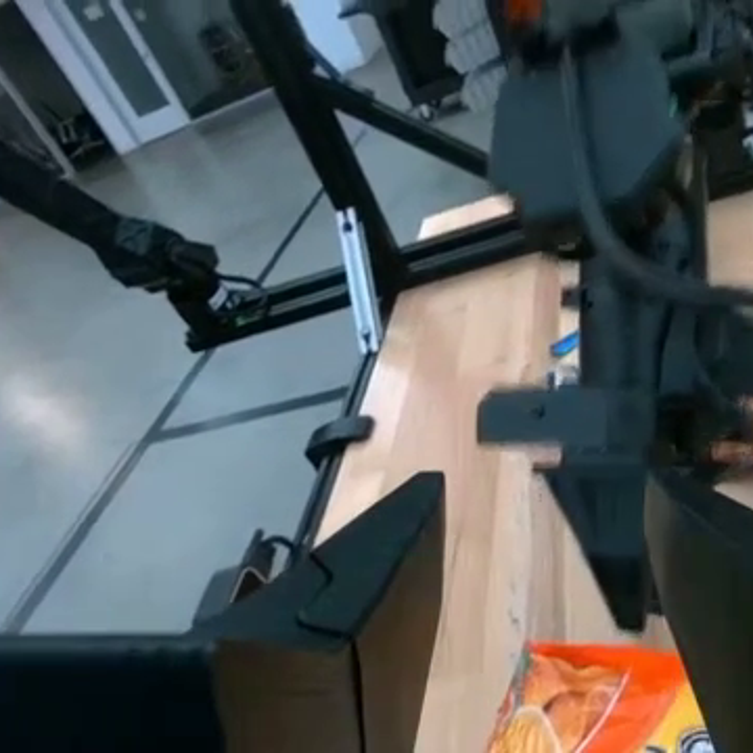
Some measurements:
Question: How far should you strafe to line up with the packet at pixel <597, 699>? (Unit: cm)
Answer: 4.0 centimeters to the right

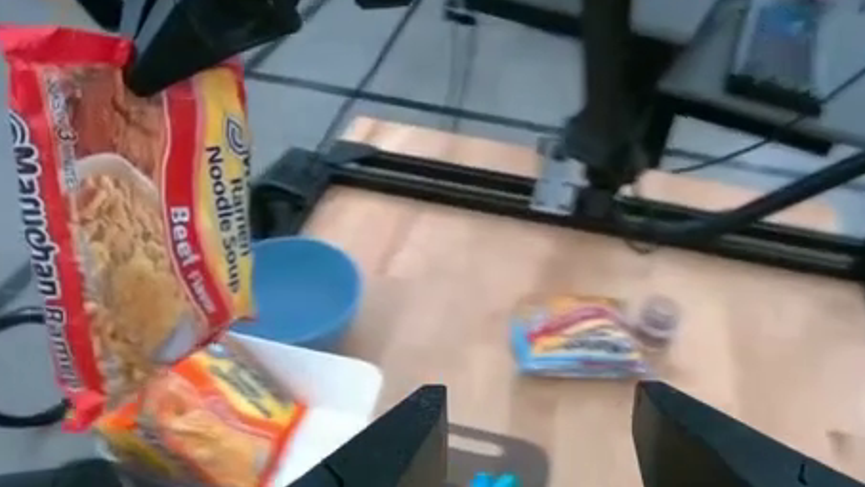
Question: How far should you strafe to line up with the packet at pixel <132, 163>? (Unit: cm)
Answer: 14.5 centimeters to the left

